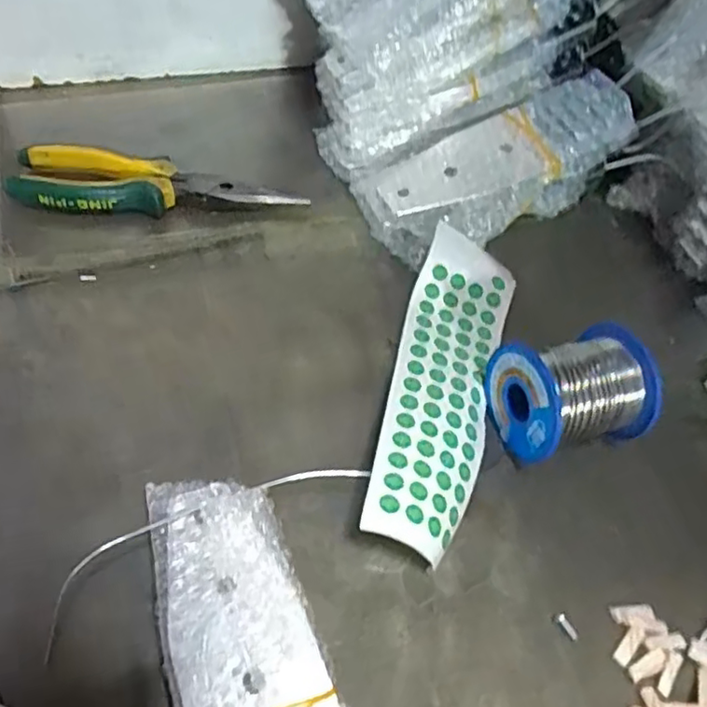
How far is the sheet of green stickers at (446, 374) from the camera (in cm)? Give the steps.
Opposite edges: (475, 242), (408, 548)
Actual span across the line of sight ≈ 17.5 cm
Apparent span = √((475 − 408)² + (548 − 242)²) = 313 px
Focal length ≈ 640 px
Distance = focal length × actual span / apparent span = 640 × 17.5 / 313 = 35.8 cm
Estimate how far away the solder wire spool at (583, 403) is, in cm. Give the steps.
Opposite edges: (488, 413), (658, 370)
Actual span across the line of sight ≈ 9.4 cm
Apparent span = √((658 − 488)² + (413 − 370)²) = 175 px
Distance = focal length × actual span / apparent span = 640 × 9.4 / 175 = 34.4 cm
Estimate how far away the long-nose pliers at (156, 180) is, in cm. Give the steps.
Opposite edges: (4, 186), (308, 199)
Actual span across the line of sight ≈ 21.0 cm
Apparent span = √((308 − 4)² + (199 − 186)²) = 304 px
Distance = focal length × actual span / apparent span = 640 × 21.0 / 304 = 44.2 cm
